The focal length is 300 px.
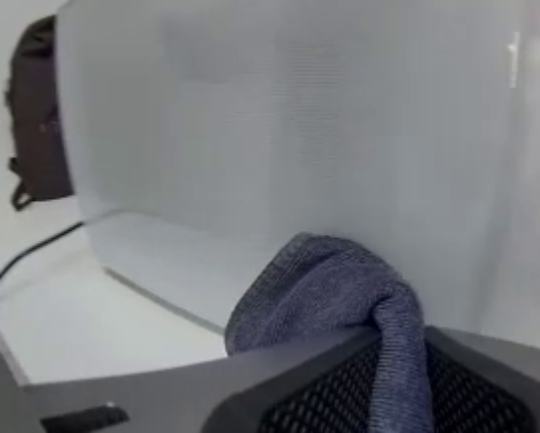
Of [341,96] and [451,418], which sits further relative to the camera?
[341,96]

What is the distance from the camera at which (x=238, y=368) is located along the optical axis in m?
0.086

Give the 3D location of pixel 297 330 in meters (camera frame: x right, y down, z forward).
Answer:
(0.009, 0.045, 0.120)

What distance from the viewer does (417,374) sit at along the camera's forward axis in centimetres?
9.0

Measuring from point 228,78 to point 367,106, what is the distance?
0.208 ft

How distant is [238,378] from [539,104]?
0.119 metres

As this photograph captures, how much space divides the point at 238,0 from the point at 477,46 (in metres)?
0.096

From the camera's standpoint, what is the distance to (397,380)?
9.1 centimetres

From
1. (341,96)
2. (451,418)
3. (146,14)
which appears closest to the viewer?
(451,418)

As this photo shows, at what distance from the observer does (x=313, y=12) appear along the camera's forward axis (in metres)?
0.097

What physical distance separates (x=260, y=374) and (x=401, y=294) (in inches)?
2.18

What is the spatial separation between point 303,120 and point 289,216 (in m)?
0.043

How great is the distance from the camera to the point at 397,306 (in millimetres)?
101

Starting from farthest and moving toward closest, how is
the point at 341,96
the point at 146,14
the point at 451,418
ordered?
the point at 146,14 → the point at 341,96 → the point at 451,418

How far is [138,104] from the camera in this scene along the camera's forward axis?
173 mm

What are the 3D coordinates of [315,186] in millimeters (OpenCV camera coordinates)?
(18, -12, 123)

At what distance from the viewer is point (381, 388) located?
93 millimetres

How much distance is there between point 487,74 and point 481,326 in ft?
0.336

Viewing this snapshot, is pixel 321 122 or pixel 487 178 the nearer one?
pixel 487 178

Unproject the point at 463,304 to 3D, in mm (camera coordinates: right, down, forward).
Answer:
(75, 39, 104)

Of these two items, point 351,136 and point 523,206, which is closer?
point 523,206

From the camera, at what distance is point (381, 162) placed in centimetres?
10.2

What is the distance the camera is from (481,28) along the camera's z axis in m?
0.064
